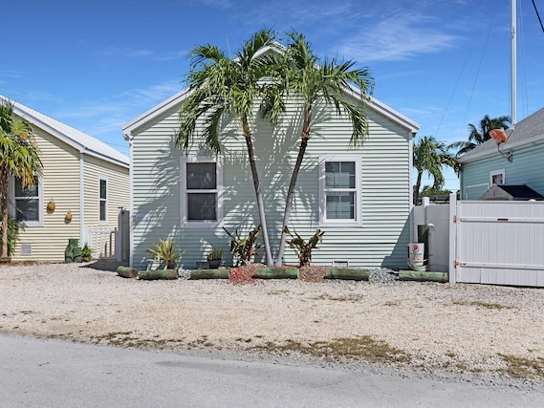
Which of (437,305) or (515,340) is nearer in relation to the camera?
(515,340)

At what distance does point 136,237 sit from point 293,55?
5.89 meters

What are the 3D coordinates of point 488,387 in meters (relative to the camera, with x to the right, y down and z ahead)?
(1.99, 1.69, 4.65)

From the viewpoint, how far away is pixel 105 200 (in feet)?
56.1

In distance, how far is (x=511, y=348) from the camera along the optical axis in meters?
5.83

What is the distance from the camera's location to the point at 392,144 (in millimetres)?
12671

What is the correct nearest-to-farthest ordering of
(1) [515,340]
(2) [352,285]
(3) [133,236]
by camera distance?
1. (1) [515,340]
2. (2) [352,285]
3. (3) [133,236]

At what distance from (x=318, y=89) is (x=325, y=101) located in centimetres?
135

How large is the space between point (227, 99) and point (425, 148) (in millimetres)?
26572

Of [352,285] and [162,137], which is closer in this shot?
[352,285]

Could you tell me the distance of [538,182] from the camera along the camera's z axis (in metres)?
14.5

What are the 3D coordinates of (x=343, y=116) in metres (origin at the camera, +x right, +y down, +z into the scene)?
(1.80, -2.21, 12.66)

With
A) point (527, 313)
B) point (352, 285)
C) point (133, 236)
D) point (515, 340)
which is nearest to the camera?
point (515, 340)

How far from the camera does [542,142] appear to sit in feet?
47.1

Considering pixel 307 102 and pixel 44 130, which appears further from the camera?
pixel 44 130

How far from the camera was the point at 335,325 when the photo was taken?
702 centimetres

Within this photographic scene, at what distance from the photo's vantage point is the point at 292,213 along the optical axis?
12.6m

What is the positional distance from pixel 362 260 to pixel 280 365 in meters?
7.64

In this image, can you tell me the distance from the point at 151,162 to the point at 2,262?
5.66m

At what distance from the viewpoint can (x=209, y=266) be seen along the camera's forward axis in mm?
12188

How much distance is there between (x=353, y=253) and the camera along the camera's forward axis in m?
12.6

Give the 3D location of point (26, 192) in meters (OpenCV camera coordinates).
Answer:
(-7.32, -0.34, 14.79)

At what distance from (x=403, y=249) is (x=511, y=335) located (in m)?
6.30
